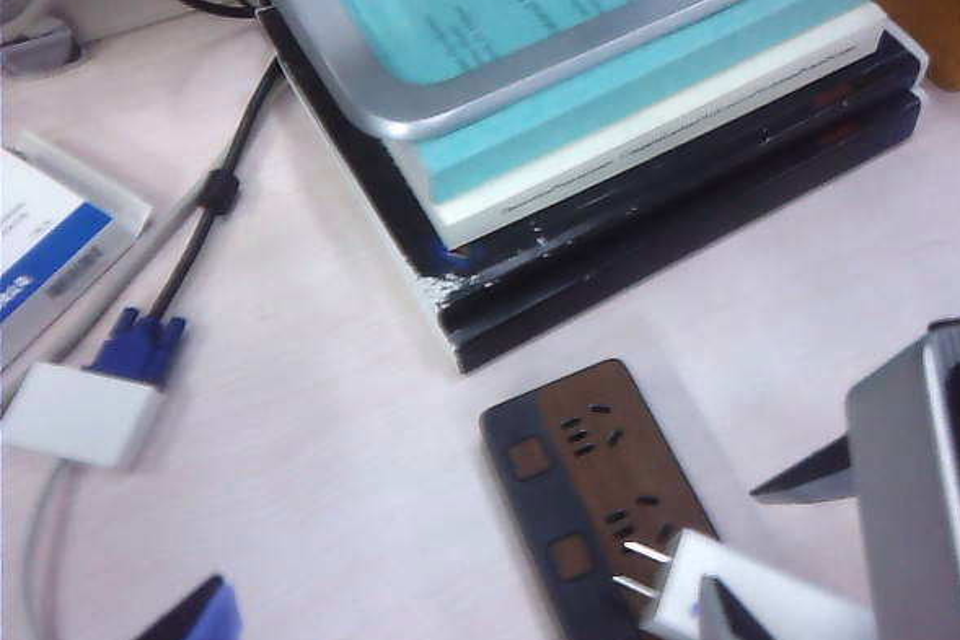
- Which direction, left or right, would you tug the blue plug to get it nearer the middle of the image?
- Right.
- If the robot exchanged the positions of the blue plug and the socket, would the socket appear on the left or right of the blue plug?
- Left.
